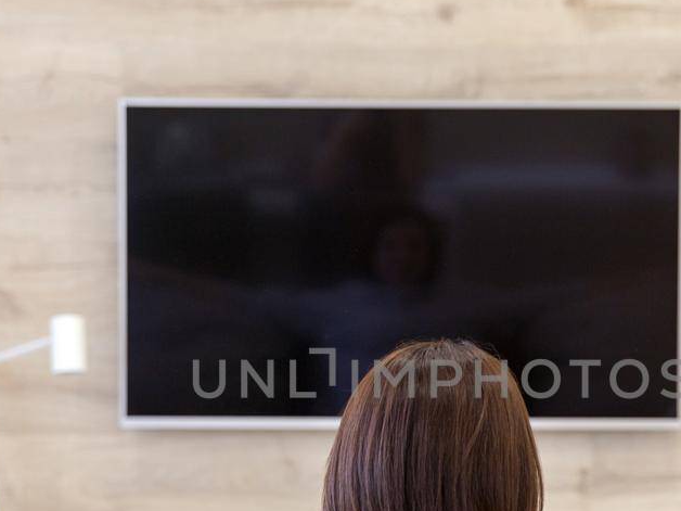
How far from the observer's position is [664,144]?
11.6ft

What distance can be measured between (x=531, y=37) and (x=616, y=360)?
0.89 meters

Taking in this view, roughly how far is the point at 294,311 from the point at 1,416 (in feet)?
2.80

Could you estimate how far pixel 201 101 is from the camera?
11.9 feet

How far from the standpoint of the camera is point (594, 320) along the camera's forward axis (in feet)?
11.6

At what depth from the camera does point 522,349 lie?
140 inches

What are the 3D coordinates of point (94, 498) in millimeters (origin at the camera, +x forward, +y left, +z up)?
(3651, 669, -665)

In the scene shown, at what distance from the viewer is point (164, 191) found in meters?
3.64

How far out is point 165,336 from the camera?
362 cm

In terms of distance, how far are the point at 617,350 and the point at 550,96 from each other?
2.33ft

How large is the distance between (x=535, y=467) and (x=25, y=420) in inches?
102

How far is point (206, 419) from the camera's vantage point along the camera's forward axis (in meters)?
3.62

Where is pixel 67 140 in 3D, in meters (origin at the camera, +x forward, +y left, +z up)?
(3.71, 0.73, 0.31)

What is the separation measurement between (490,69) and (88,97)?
3.56ft

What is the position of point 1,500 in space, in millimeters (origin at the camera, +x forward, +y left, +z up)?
(3663, 922, -671)

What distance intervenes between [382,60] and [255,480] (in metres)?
1.19

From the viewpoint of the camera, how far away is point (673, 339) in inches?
138

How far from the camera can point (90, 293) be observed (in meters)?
3.69
